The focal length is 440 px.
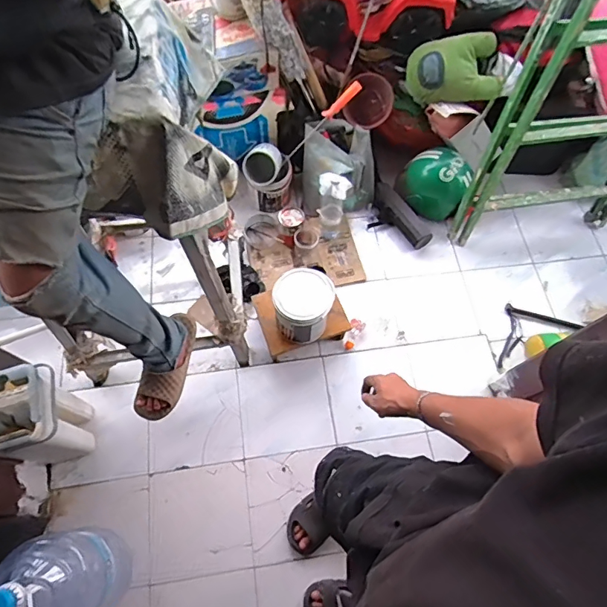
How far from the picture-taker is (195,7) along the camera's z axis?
1.60m

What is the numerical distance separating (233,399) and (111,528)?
1.674ft

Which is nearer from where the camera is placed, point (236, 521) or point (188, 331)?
point (188, 331)

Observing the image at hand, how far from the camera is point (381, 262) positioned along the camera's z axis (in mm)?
1836

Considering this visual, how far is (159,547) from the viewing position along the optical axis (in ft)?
4.36

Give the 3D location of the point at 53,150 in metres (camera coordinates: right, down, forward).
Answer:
(-0.343, -0.209, 0.608)

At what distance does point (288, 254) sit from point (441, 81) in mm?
830

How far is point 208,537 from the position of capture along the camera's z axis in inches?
52.57

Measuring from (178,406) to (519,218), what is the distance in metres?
1.54

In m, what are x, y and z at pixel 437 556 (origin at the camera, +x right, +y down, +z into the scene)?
(0.089, 0.168, 0.295)

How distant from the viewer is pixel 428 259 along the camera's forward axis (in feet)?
5.93

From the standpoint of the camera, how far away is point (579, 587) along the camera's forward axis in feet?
0.65

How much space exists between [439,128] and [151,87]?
1.30 meters

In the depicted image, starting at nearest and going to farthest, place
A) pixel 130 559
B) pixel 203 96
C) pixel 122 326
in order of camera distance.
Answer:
1. pixel 122 326
2. pixel 203 96
3. pixel 130 559

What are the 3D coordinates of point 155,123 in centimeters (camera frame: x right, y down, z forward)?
(-23.6, -28.9, 71.1)

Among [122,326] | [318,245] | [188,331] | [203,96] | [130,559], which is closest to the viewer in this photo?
[122,326]

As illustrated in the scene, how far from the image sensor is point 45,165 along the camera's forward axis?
0.61m

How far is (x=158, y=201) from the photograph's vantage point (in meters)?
0.80

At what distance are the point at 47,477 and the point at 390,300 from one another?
1.28 m

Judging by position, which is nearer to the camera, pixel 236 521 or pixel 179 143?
pixel 179 143

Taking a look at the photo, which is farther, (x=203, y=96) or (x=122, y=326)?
(x=203, y=96)

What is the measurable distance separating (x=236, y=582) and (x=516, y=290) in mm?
1389

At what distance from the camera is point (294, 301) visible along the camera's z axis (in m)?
1.34
